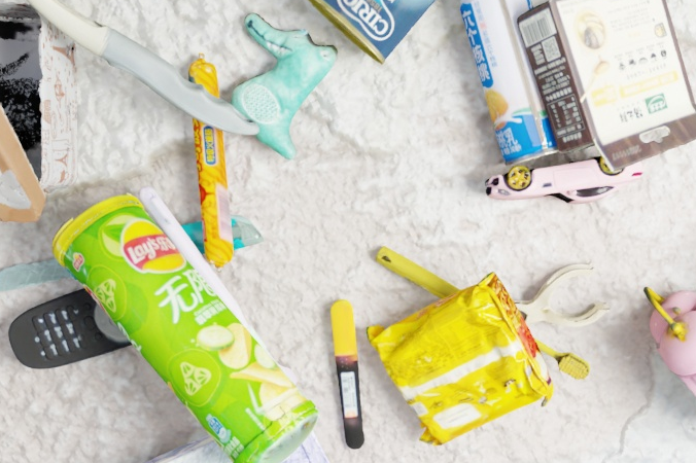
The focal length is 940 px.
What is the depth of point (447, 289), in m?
0.726
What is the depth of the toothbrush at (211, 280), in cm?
72.7
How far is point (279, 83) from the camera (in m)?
0.696
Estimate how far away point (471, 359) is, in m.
0.704
